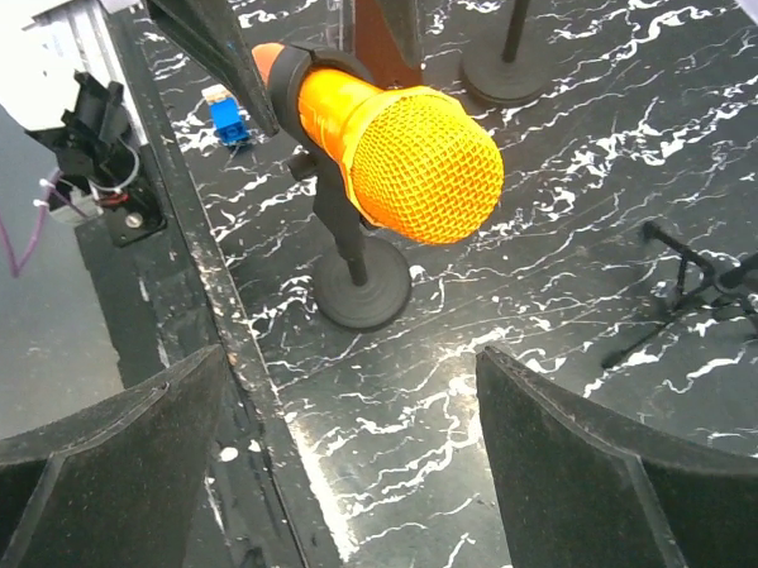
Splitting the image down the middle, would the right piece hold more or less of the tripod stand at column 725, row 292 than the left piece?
more
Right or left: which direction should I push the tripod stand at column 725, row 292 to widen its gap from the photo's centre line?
right
